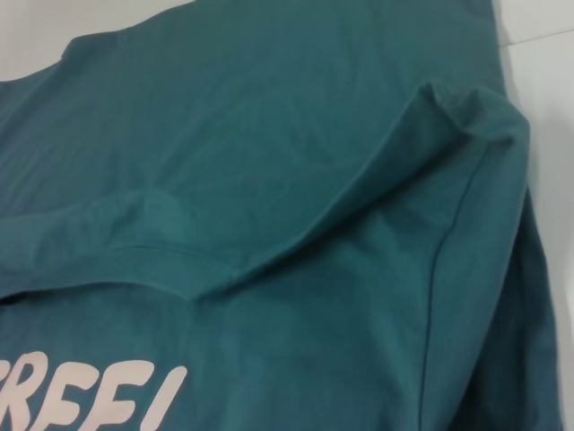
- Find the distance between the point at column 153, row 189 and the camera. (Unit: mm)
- Maybe 374 mm.
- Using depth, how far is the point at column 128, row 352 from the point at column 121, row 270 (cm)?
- ~6.1 cm
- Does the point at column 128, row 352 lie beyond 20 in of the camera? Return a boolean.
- False
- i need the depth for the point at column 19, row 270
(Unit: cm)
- Roughly 39.0 cm.
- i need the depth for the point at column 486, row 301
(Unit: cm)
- Maybe 22.5 cm.
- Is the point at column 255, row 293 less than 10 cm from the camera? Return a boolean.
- False
